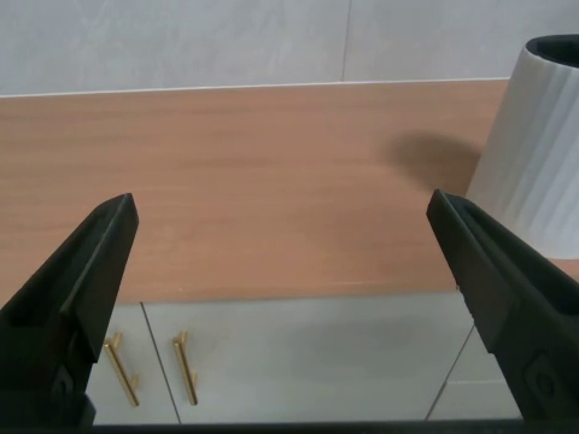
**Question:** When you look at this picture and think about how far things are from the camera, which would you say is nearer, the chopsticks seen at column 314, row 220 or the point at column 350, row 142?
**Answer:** I can't tell, because I don't see any chopsticks.

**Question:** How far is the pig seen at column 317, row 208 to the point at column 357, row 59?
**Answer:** I can't spot any pig.

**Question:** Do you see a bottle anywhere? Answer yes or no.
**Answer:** No

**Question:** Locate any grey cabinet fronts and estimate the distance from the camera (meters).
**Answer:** column 293, row 363, 0.51 meters

